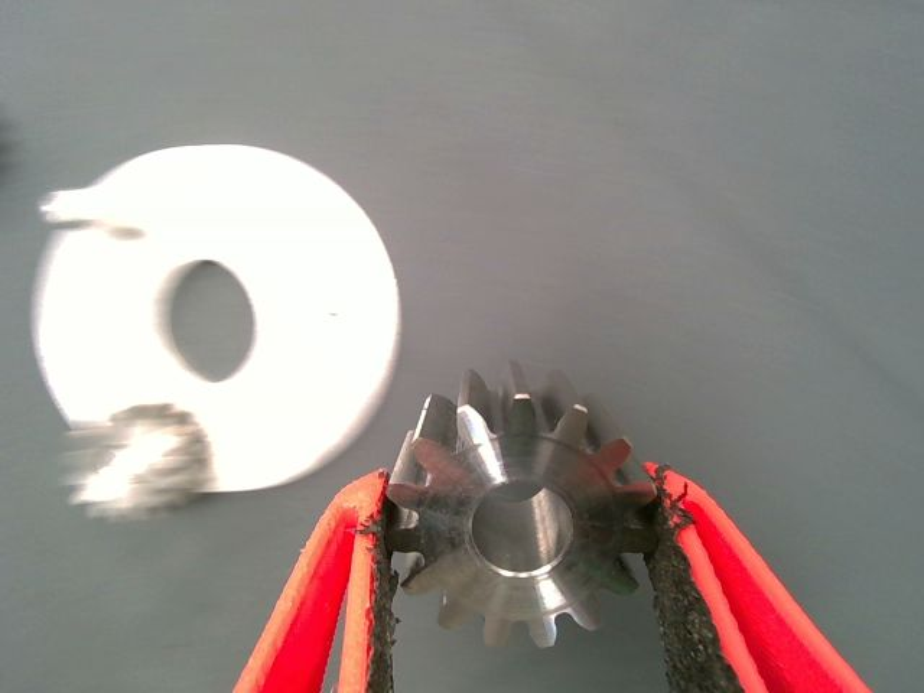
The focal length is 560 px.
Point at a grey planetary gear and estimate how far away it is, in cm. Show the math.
Location: (511, 508)
Endpoints: (421, 416), (596, 591)
Size in the image = √((596 - 421)² + (591 - 416)²) = 247 px
Real size ≈ 3.8 cm
Distance = focal length × real size / size in the image = 560 × 3.8 / 247 = 8.6 cm
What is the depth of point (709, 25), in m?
0.199
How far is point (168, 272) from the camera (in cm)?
21.6
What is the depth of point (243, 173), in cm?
21.0
